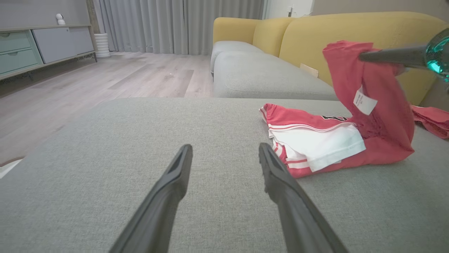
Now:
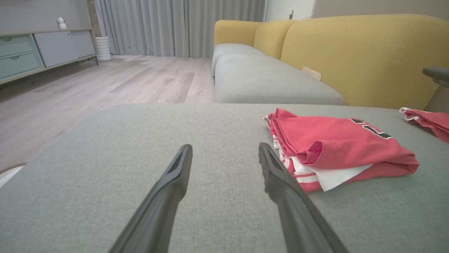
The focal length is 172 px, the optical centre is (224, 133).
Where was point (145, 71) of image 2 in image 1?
[144, 68]
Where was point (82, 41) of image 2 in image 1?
[80, 37]
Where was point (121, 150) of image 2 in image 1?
[122, 139]
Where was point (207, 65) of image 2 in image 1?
[206, 63]
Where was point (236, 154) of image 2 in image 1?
[232, 143]
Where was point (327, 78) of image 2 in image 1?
[324, 75]
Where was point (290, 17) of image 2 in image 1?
[289, 14]
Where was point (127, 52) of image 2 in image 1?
[126, 49]
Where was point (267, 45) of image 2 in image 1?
[265, 43]
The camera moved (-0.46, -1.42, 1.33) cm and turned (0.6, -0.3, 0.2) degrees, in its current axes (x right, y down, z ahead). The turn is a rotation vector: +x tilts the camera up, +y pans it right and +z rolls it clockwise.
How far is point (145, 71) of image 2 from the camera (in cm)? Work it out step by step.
Same point in image 1: (144, 68)
Lens distortion: small
With the camera's turn undone = (144, 68) rotated by (-0.6, 0.3, -0.2) degrees = (145, 70)
Shift in y = 70 - 71 = -1 px, too small to triangulate
Estimated depth: about 233.7 cm
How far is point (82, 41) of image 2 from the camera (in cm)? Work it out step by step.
Same point in image 1: (80, 37)
Lens distortion: too large to triangulate
Estimated depth: about 216.8 cm
